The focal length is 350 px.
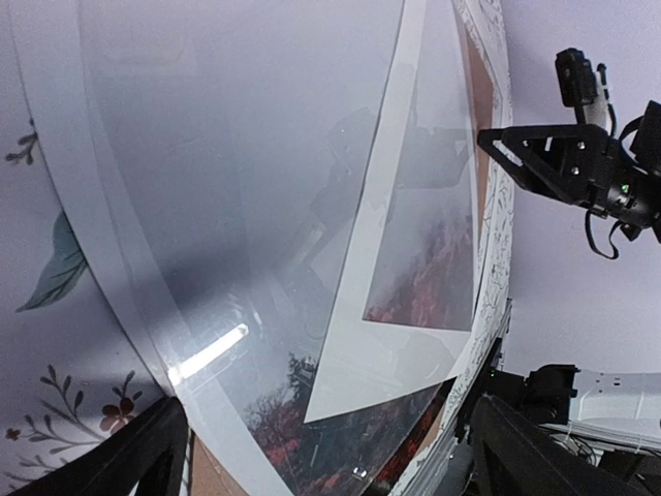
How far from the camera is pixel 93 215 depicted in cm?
7.2

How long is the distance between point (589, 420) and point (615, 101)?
0.48 m

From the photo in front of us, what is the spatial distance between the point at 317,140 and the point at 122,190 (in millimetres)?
77

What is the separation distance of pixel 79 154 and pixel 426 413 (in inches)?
12.42

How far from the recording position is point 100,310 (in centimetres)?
7.6

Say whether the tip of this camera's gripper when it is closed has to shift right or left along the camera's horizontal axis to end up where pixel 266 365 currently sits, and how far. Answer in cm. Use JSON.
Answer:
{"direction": "left", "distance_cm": 2.3}

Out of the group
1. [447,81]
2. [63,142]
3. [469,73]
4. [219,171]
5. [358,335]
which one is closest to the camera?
[63,142]

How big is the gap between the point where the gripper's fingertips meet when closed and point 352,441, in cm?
11.1

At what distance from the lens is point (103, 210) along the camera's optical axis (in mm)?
74

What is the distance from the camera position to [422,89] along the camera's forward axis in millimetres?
200

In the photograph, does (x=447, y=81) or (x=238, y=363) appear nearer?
(x=238, y=363)

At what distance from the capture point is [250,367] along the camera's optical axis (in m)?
0.12

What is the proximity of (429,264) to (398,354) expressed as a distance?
0.07 m

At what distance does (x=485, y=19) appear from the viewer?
0.34 meters

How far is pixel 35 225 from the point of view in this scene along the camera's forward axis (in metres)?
0.06

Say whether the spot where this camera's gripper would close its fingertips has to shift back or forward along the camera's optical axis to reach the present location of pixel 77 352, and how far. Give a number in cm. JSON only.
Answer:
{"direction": "back", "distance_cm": 2.3}

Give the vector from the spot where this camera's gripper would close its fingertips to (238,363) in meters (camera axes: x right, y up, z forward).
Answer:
(-0.031, 0.011, 0.020)

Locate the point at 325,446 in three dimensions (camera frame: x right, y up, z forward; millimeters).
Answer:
(-1, -106, 162)

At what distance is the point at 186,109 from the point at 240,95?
2.0cm

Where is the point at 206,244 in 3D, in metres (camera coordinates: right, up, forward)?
(-0.036, 0.000, 0.100)

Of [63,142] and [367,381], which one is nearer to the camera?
[63,142]

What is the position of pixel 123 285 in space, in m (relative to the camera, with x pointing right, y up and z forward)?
(-0.053, -0.011, 0.080)

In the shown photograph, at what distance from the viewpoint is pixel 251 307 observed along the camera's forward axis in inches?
4.56

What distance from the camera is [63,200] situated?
2.59 inches

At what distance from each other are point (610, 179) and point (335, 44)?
0.808 feet

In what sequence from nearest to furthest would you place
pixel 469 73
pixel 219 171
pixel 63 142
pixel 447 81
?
pixel 63 142 → pixel 219 171 → pixel 447 81 → pixel 469 73
